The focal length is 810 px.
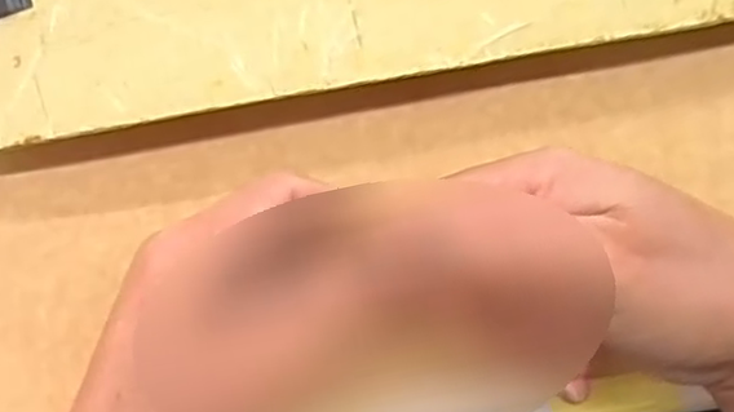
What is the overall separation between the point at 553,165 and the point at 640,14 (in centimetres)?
8.9

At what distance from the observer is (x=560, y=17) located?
314 mm

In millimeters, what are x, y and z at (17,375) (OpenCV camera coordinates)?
(-132, 64, 294)

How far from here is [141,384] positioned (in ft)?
0.766

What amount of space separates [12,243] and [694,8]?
0.274 metres

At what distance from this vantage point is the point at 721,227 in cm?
25.8

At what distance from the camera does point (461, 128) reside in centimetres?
32.8

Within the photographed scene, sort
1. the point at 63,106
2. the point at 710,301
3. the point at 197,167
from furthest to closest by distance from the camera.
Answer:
the point at 197,167 > the point at 63,106 > the point at 710,301

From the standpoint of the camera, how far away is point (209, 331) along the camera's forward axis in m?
0.241

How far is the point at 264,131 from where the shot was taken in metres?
0.319

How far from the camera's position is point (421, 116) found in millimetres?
326

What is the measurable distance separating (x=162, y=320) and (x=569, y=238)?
0.413ft

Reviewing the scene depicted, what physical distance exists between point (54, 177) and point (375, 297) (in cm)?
13.7

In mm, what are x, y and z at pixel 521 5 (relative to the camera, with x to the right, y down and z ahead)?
(57, -76, 313)

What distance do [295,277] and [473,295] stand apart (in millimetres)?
58

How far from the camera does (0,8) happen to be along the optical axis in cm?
28.5

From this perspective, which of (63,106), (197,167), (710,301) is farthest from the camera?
(197,167)

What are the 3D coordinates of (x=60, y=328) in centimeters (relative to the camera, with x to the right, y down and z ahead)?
(-11.7, 4.7, 29.8)

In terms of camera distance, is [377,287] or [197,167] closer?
[377,287]

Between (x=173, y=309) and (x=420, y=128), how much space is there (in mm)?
133

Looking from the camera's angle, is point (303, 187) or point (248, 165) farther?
point (248, 165)

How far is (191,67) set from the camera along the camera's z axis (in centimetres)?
29.1

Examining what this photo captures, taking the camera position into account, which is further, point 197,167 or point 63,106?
point 197,167
